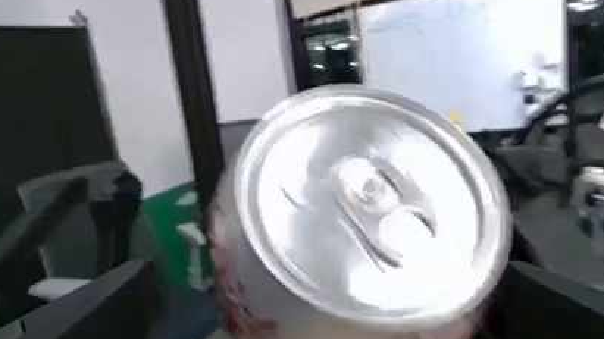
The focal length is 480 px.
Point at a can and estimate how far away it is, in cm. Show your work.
Location: (362, 226)
Edges: (215, 267), (508, 212)
Size in the image = √((508 − 215)² + (267 − 212)²) = 298 px
Real size ≈ 6.9 cm
Distance = focal length × real size ÷ size in the image = 480 × 6.9 ÷ 298 = 11.1 cm
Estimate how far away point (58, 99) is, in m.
2.245
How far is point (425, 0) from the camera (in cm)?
294.1
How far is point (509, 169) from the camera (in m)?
0.294
